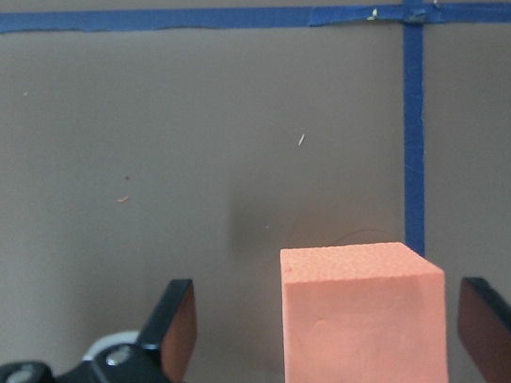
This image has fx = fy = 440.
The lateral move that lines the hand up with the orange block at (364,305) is 0.5 in to the right.
